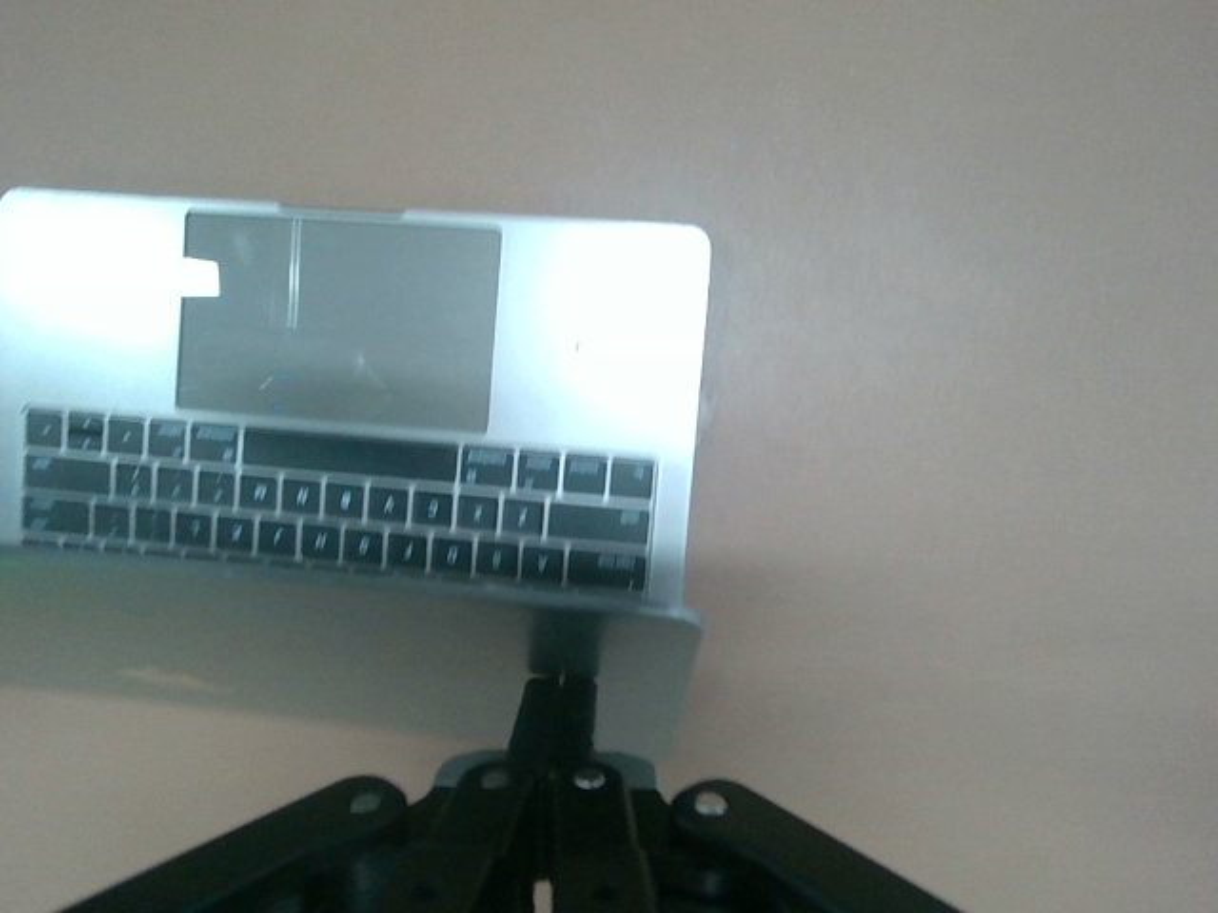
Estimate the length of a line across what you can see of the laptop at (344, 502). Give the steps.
Physical size ≈ 19.4 cm
Endpoints: (333, 713), (361, 213)
Size in the image = sqrt((361 - 333)^2 + (713 - 213)^2) = 501 px
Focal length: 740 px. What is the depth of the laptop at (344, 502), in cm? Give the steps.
Distance = focal length * physical size / size in the image = 740 * 19.4 / 501 = 28.7 cm
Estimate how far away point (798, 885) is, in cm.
9.2
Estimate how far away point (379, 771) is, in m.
0.313
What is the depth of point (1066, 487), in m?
0.290
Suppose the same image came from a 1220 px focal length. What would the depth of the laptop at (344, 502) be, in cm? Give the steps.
Distance = focal length * physical size / size in the image = 1220 * 19.4 / 501 = 47.2 cm
